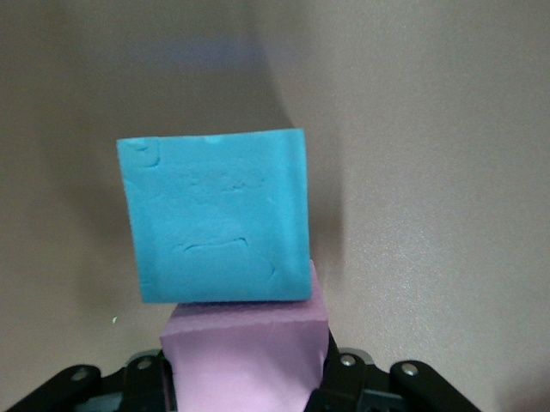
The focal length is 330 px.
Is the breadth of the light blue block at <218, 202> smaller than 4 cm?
no
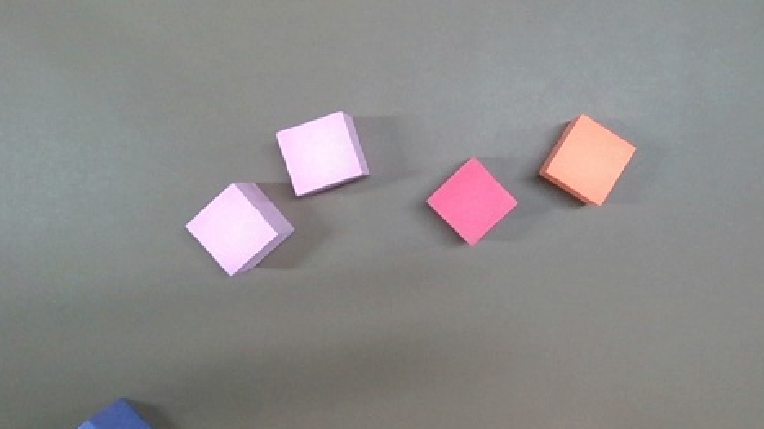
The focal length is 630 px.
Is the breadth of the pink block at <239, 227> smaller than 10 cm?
yes
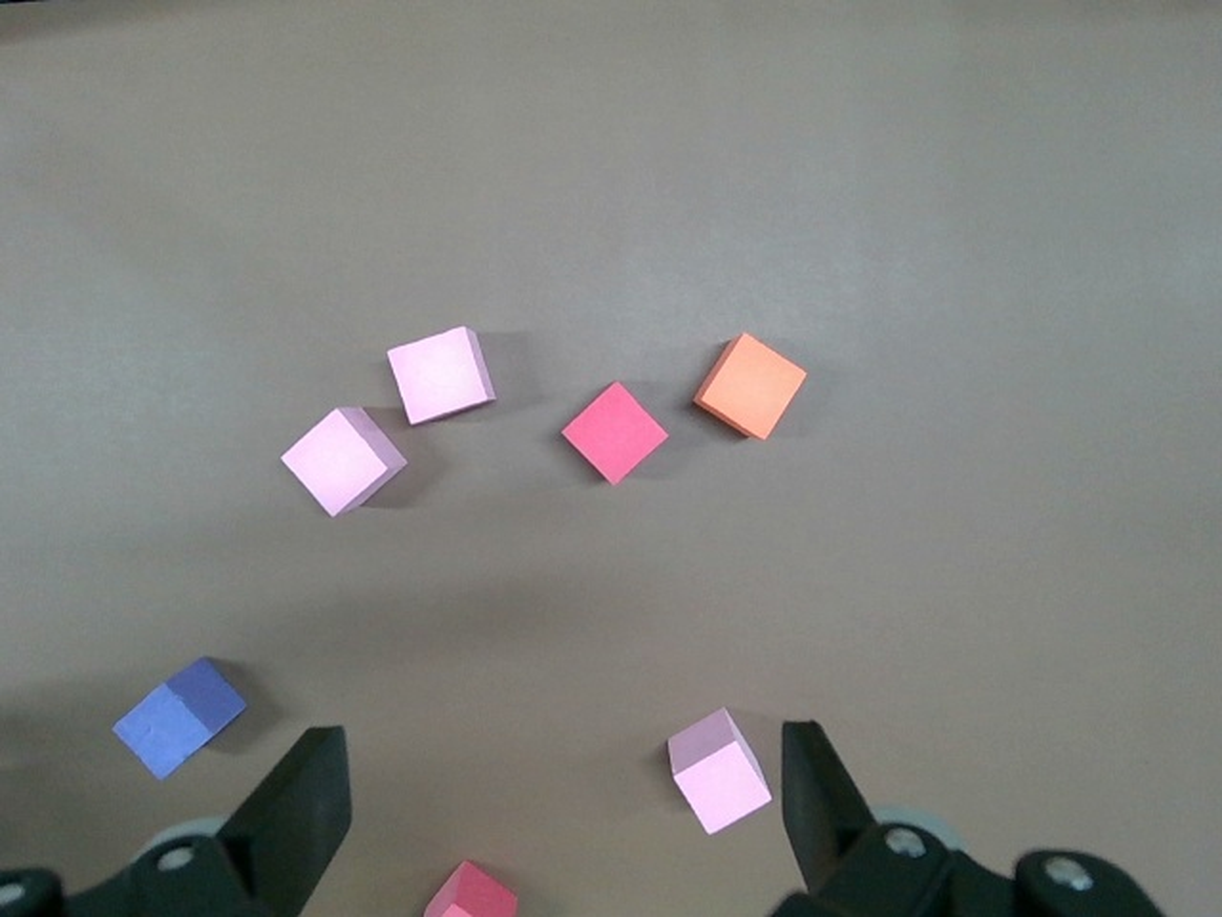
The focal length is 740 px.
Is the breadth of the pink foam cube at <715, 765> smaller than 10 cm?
yes
